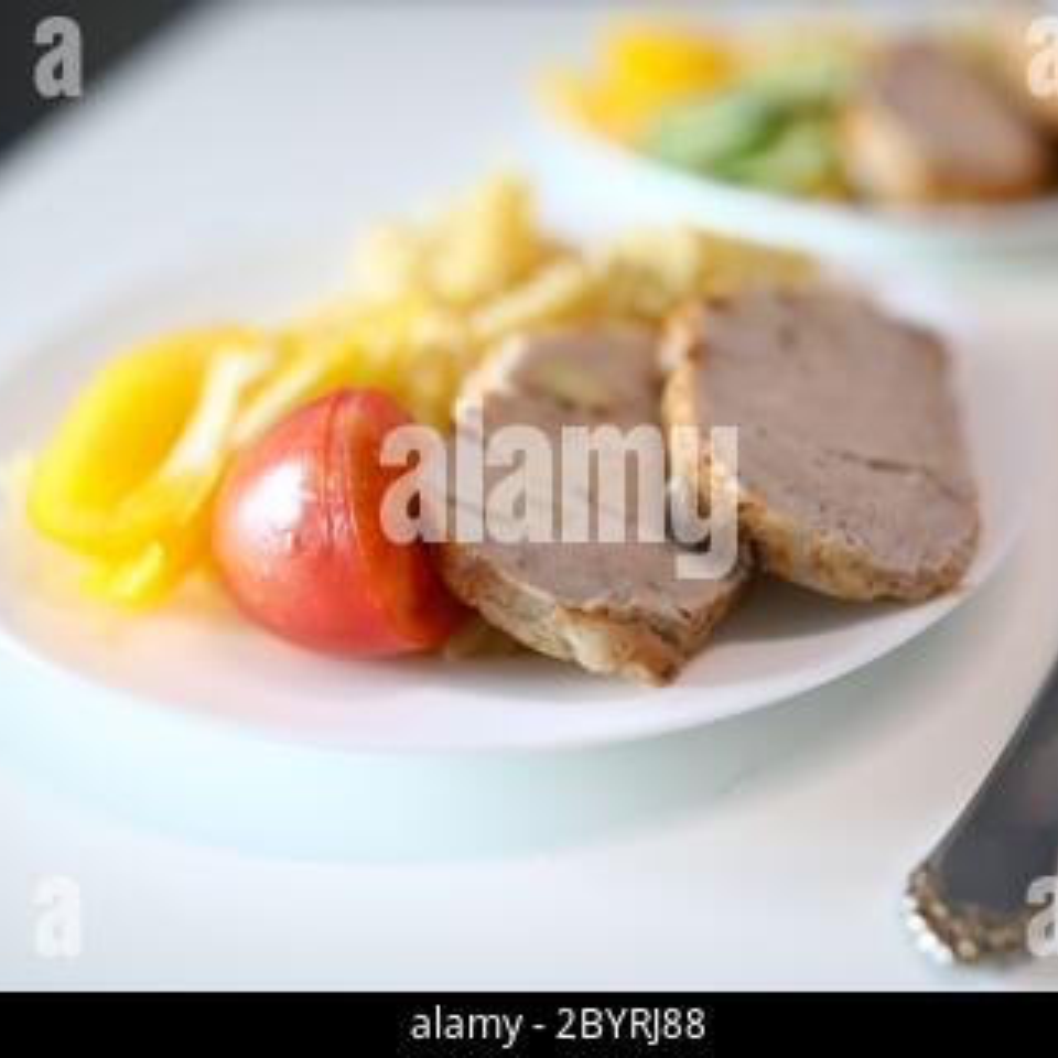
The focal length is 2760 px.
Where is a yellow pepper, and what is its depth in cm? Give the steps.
Pixel: (147, 457)
Edges: (87, 583), (219, 328)
Size in the image = √((219 - 87)² + (583 - 328)²) = 287 px
Physical size ≈ 6.9 cm
Distance from the camera = focal length · physical size / size in the image = 2760 · 6.9 / 287 = 66.4 cm
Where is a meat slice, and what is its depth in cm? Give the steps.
Pixel: (590, 573)
Edges: (540, 335), (619, 672)
Size in the image = √((619 - 540)² + (672 - 335)²) = 346 px
Physical size ≈ 7.8 cm
Distance from the camera = focal length · physical size / size in the image = 2760 · 7.8 / 346 = 62.2 cm
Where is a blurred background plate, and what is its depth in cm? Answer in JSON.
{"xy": [871, 226], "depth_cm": 84.5}
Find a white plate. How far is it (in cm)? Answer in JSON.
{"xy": [385, 689], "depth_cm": 61.6}
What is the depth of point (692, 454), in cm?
65.3
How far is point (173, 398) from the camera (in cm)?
68.3
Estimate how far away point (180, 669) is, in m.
0.620
